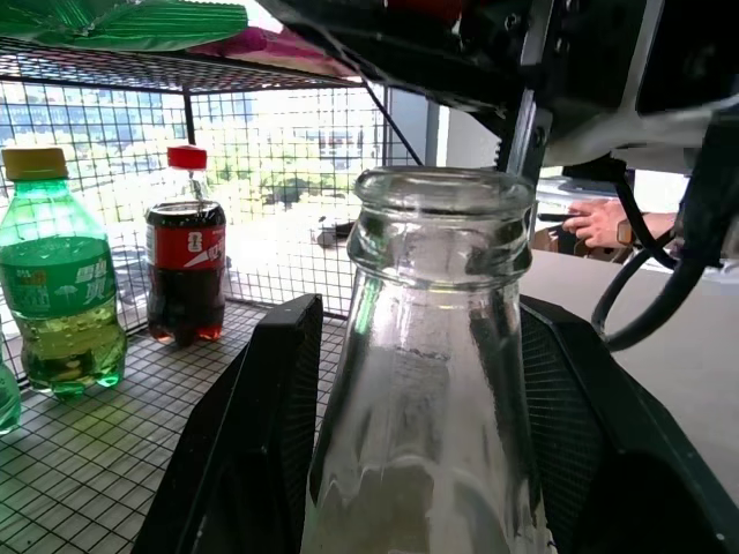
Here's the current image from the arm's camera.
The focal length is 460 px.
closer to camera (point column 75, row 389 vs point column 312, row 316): Point column 312, row 316
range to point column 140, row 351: 377 millimeters
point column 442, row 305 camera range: 76 millimeters
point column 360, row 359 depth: 80 millimeters
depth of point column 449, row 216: 74 millimeters
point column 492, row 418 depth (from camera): 75 millimeters
